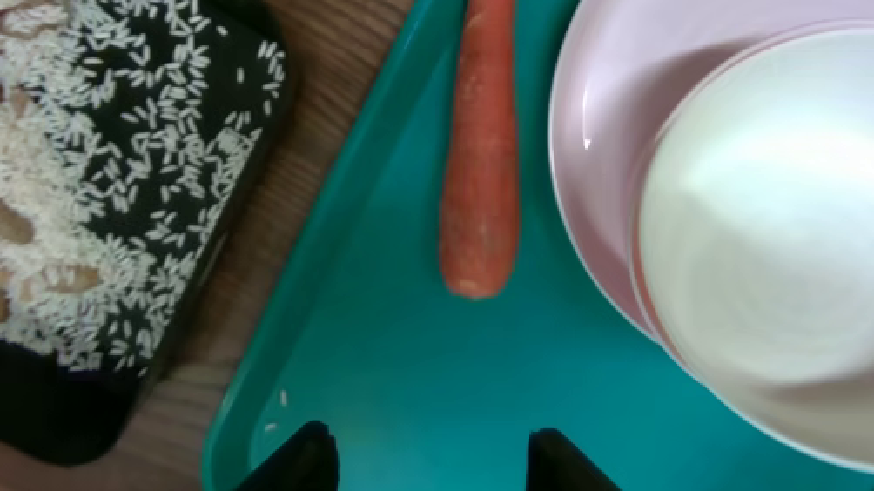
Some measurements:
The white bowl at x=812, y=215 is located 17.3 centimetres from the end effector's fingertips.
